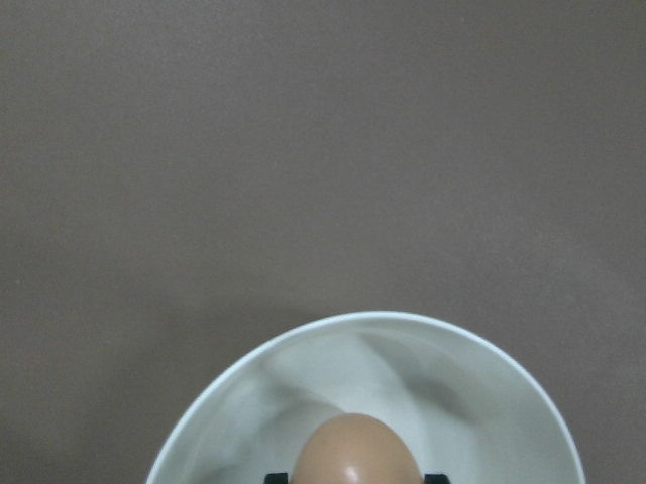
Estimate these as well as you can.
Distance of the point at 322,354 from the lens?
15.9 centimeters.
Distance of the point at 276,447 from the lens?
15.7 centimeters.
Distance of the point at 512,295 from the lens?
17.6 centimeters.
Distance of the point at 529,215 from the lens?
17.8 centimeters.
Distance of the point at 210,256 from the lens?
16.0 centimeters.
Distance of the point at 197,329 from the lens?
15.8 centimeters.
